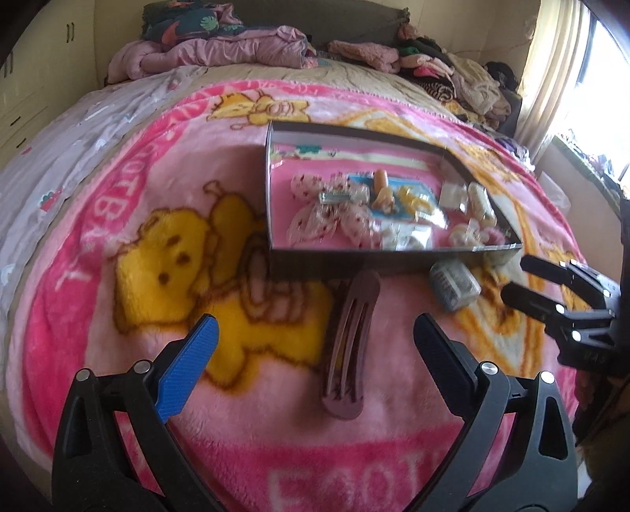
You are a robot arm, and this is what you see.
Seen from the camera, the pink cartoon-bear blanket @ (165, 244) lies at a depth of 188 mm.
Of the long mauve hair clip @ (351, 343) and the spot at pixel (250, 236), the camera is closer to the long mauve hair clip @ (351, 343).
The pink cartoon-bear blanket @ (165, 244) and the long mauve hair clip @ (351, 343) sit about 175 mm from each other.
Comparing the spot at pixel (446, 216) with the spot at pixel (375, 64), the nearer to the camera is the spot at pixel (446, 216).
